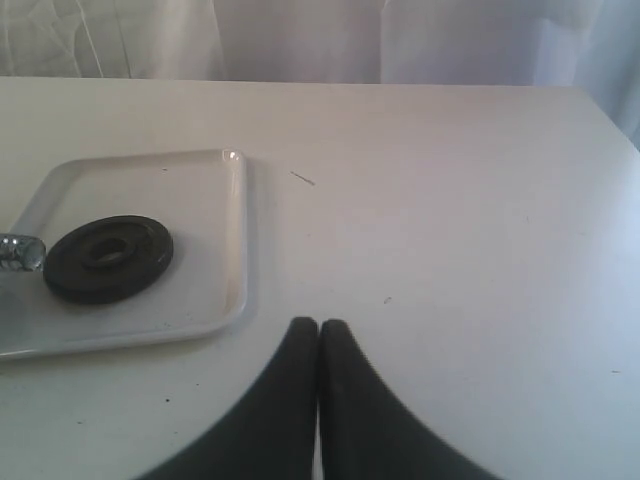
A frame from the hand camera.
Let me check the distance from the tray seen at [151, 184] to the spot at pixel [540, 182]. [centimeters]
Answer: 39.0 centimetres
Judging from the image, how far is the spot at pixel [197, 317] from the spot at pixel [605, 286] in centimeters?
Answer: 30.2 centimetres
The spot at pixel [72, 406] from the spot at pixel [553, 174], distance in centimeters?
Answer: 46.0 centimetres
